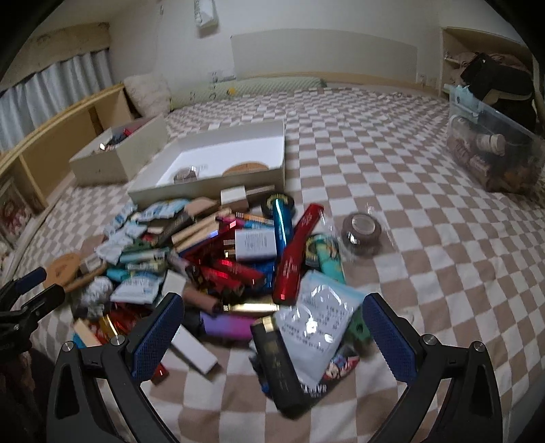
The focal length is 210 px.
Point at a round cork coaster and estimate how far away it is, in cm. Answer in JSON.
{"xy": [248, 165], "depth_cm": 39.7}
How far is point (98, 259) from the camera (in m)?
0.24
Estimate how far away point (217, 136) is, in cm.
51.7
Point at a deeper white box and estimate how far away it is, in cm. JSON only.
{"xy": [213, 151], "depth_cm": 50.7}
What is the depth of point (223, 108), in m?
0.85
